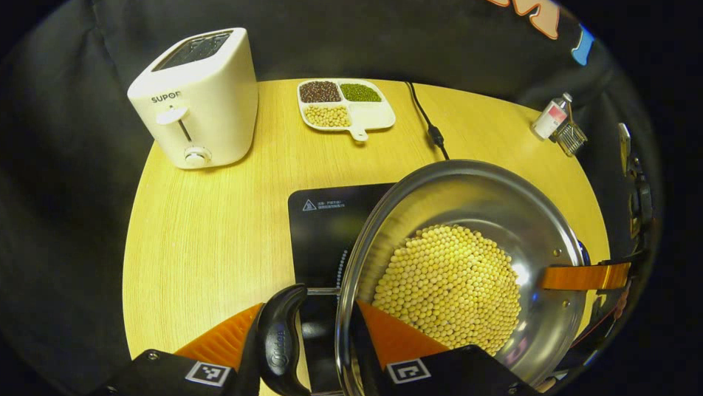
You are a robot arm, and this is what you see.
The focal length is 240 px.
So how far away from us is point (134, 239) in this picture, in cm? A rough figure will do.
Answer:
20 cm.
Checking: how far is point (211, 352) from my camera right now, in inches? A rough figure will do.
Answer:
3 in.
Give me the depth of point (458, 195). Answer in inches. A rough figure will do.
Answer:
8 in.
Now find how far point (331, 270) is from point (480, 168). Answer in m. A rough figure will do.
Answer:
0.16 m.
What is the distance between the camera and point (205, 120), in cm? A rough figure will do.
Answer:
20 cm.
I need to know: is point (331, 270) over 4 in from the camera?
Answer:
Yes.
